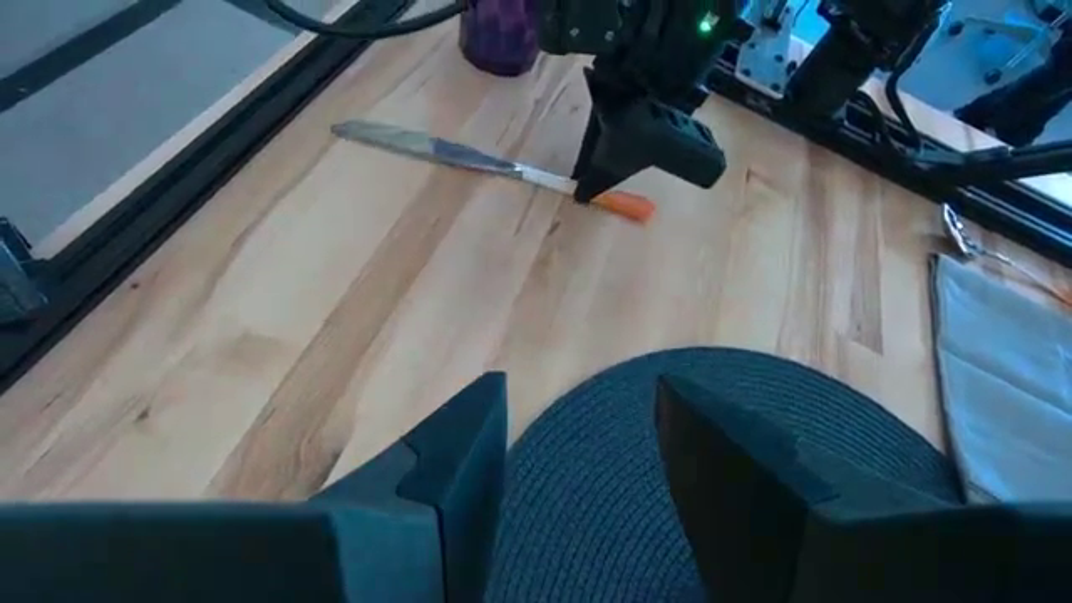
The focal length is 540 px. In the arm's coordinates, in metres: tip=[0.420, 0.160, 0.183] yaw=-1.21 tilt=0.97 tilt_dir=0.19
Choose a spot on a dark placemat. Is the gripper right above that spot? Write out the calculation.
Dark placemat: pixel (590, 546)
Where the gripper would land: (471, 553)
Gap right in the picture ≈ 0.057 m
Gap up in the picture ≈ 0.005 m
Picture right, in the arm's axes = (cos(yaw), sin(yaw)) = (cos(-1.21), sin(-1.21)) = (0.353, -0.936)
Picture up, in the arm's axes = (-sin(yaw), cos(yaw)) = (0.936, 0.353)
Move = gap right * picture right + gap up * picture up = 0.057 * (0.353, -0.936) + 0.005 * (0.936, 0.353) = (0.025, -0.052) m
Goal = tip + move = (0.420, 0.160) + (0.025, -0.052) = (0.445, 0.108) m
Distance to move = sqrt(0.025^2 + (-0.052)^2) = 0.058 m
Lined up (within 0.02 m)? 0.058 >= 0.02, so no
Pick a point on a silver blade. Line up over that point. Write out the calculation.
Silver blade: pixel (396, 139)
Where the gripper would land: (471, 553)
Gap right in the picture ≈ -0.071 m
Gap up in the picture ≈ 0.245 m
Picture right, in the arm's axes = (cos(yaw), sin(yaw)) = (cos(-1.21), sin(-1.21)) = (0.353, -0.936)
Picture up, in the arm's axes = (-sin(yaw), cos(yaw)) = (0.936, 0.353)
Move = gap right * picture right + gap up * picture up = -0.071 * (0.353, -0.936) + 0.245 * (0.936, 0.353) = (0.204, 0.153) m
Goal = tip + move = (0.420, 0.160) + (0.204, 0.153) = (0.624, 0.313) m
Distance to move = sqrt(0.204^2 + 0.153^2) = 0.255 m
Lined up before the move (within 0.02 m)? 0.255 >= 0.02, so no
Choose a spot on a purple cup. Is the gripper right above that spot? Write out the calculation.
Purple cup: pixel (496, 34)
Where the gripper would land: (471, 553)
Gap right in the picture ≈ -0.015 m (as if seen from straight overhead; perspective puts the point's pixel right of the landing spot)
Gap up in the picture ≈ 0.337 m
Picture right, in the arm's axes = (cos(yaw), sin(yaw)) = (cos(-1.21), sin(-1.21)) = (0.353, -0.936)
Picture up, in the arm's axes = (-sin(yaw), cos(yaw)) = (0.936, 0.353)
Move = gap right * picture right + gap up * picture up = -0.015 * (0.353, -0.936) + 0.337 * (0.936, 0.353) = (0.310, 0.133) m
Goal = tip + move = (0.420, 0.160) + (0.310, 0.133) = (0.730, 0.293) m
Distance to move = sqrt(0.310^2 + 0.133^2) = 0.337 m
Lined up (within 0.02 m)? 0.337 >= 0.02, so no
